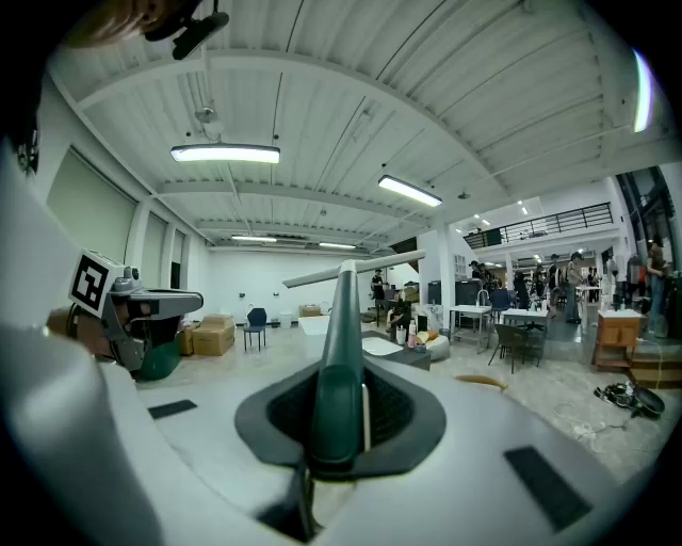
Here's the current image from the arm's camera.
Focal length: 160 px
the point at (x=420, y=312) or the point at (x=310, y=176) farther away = point at (x=420, y=312)
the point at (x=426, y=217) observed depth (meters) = 3.67
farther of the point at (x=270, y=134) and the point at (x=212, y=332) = point at (x=212, y=332)
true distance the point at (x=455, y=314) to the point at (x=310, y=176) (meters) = 3.99
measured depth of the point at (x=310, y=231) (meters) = 4.33
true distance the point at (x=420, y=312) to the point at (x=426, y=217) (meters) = 2.37
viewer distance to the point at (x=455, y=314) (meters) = 3.18
